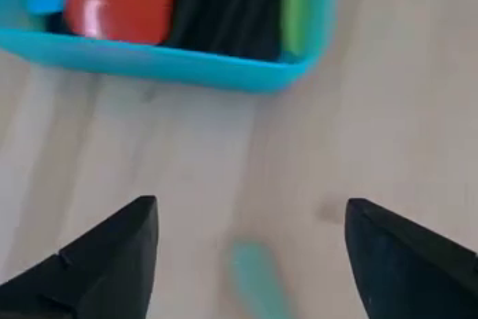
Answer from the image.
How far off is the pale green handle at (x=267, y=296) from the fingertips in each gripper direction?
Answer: right: 18 mm, down: 105 mm, forward: 100 mm
